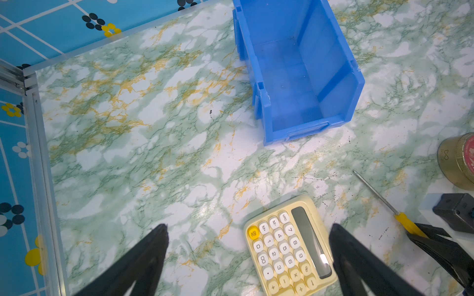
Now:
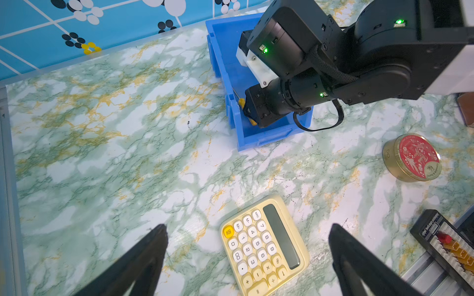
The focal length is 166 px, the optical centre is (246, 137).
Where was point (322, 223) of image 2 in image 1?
[357, 230]
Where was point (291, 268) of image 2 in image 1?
[321, 277]
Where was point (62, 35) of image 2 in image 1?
[82, 17]
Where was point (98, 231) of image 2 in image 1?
[125, 221]
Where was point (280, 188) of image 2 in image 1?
[310, 189]
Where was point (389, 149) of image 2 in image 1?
[448, 149]
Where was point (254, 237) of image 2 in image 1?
[281, 242]
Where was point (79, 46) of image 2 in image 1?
[99, 29]
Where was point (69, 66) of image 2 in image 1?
[91, 50]
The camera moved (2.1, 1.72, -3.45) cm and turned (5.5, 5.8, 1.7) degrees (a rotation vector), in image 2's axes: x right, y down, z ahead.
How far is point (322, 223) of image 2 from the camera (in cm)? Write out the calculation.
Same point in image 1: (357, 230)
Lens distortion: small, but non-square pixels can throw off triangulation
Depth by eye ≈ 33.2 cm
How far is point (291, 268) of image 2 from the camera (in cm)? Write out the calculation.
Same point in image 1: (321, 277)
Lens distortion: small, but non-square pixels can throw off triangulation
Depth by eye ≈ 28.4 cm
